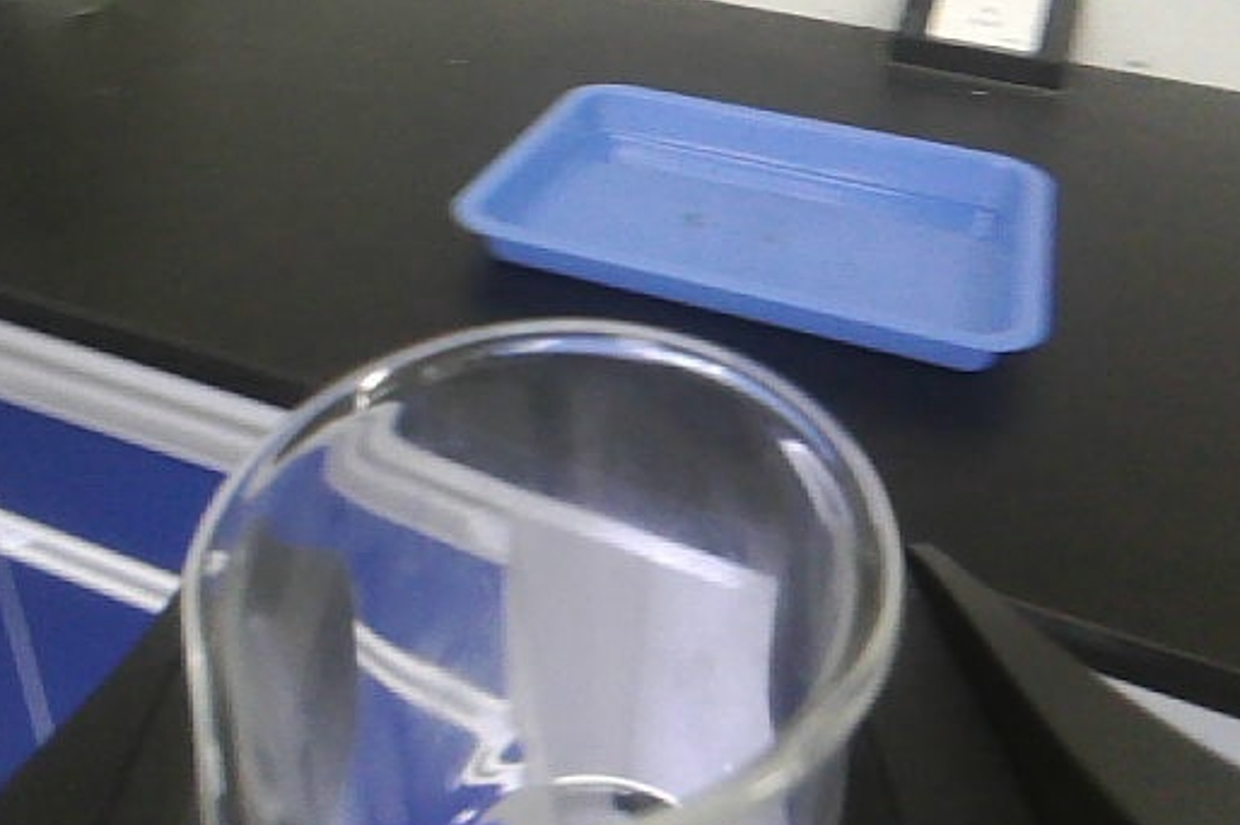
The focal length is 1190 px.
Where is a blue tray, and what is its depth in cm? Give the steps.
Location: (886, 242)
Edge pixels: (491, 164), (1049, 276)
Size in pixels = sqrt((1049 - 491)^2 + (276 - 164)^2) = 569 px
Physical size ≈ 33.6 cm
Distance = focal length * physical size / size in pixels = 1190 * 33.6 / 569 = 70.3 cm
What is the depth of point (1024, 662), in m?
0.092
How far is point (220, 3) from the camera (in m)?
1.082
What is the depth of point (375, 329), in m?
0.638
